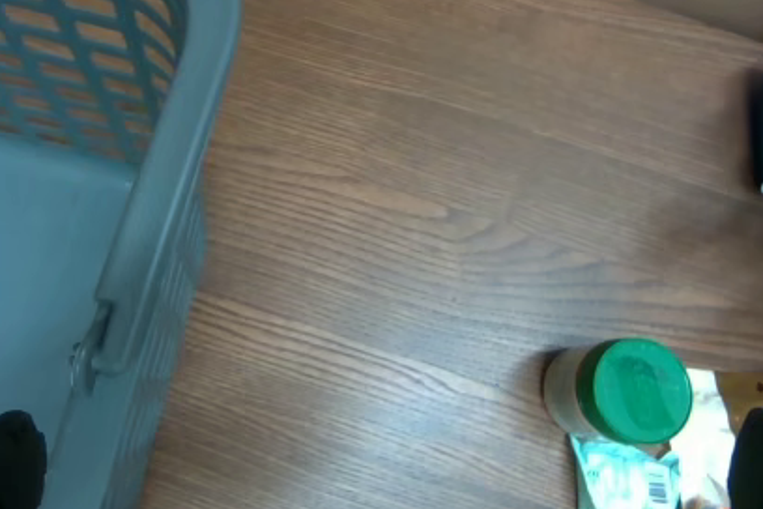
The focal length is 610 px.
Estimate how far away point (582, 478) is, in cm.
42.4
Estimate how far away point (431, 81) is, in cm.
51.4
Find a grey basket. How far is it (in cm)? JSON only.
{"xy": [4, 27], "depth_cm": 28.8}
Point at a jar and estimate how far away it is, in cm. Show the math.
Location: (616, 382)
Edges: (545, 392), (691, 392)
Size in pixels = 691 - 545 = 146 px
Actual size ≈ 9.7 cm
Distance = focal length · actual size / size in pixels = 610 · 9.7 / 146 = 40.5 cm
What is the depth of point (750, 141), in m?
0.531
